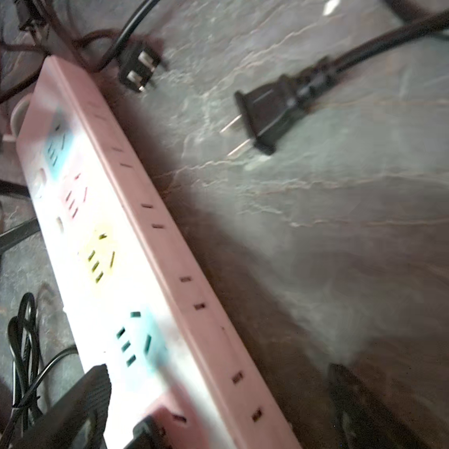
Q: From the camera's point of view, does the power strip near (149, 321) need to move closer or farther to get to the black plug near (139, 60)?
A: farther
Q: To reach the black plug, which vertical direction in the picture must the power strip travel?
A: up
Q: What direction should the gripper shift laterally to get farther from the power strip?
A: right
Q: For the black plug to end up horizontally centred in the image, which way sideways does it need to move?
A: right
